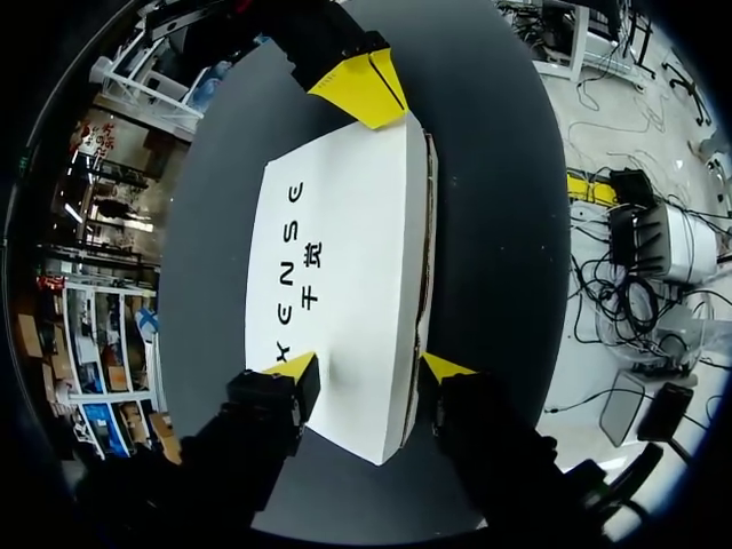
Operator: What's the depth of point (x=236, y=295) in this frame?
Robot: 24.7 centimetres
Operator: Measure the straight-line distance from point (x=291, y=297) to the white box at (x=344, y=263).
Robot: 4.6 centimetres
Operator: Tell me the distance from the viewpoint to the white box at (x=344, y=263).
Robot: 11.6 centimetres
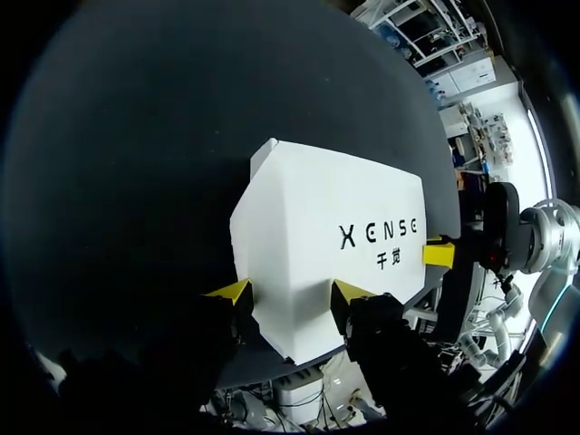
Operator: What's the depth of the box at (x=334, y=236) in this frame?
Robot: 11.4 centimetres
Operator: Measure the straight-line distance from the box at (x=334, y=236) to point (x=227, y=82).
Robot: 15.5 centimetres
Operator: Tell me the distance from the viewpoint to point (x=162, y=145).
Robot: 10.8 centimetres
